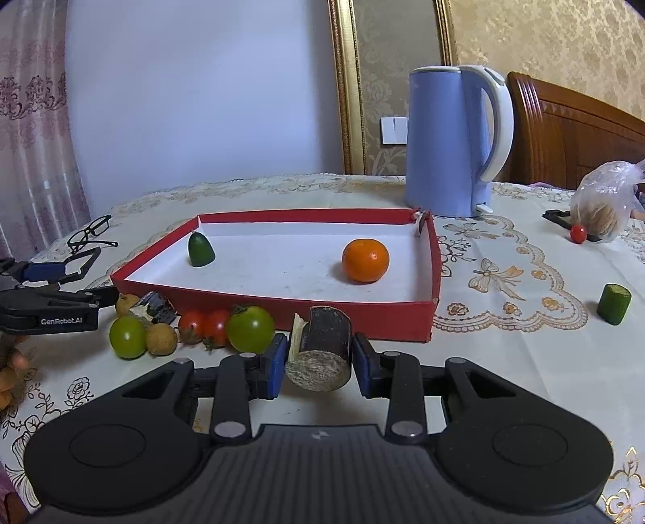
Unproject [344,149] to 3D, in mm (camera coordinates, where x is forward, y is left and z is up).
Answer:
(914, -82, 382)

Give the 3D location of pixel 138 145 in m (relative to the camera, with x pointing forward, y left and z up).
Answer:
(1.003, 0.738, 0.505)

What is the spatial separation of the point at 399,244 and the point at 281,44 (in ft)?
3.039

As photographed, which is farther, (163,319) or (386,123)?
(386,123)

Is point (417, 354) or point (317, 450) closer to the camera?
point (317, 450)

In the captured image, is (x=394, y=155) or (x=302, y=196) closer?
(x=302, y=196)

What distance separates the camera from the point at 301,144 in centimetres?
100.6

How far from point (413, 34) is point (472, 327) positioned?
3.195ft

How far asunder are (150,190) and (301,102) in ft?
2.319

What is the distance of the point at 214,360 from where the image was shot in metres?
0.205

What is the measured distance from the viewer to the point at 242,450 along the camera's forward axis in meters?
0.049

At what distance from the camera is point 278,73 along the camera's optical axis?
0.887 m

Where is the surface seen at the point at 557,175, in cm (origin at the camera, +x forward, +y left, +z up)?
(80.4, -87.2, 33.8)

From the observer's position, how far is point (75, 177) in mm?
1035

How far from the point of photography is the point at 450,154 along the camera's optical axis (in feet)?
1.254

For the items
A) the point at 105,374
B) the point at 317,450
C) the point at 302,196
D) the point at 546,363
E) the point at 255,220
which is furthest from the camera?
the point at 302,196

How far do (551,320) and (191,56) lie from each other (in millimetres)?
1251

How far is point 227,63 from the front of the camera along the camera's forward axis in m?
0.865

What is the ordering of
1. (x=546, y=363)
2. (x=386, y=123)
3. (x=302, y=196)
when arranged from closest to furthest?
(x=546, y=363) < (x=302, y=196) < (x=386, y=123)

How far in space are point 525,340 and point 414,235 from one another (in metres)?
0.196

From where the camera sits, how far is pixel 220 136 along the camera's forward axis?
0.995 metres

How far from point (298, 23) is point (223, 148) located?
548 mm

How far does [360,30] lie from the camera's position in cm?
73.5
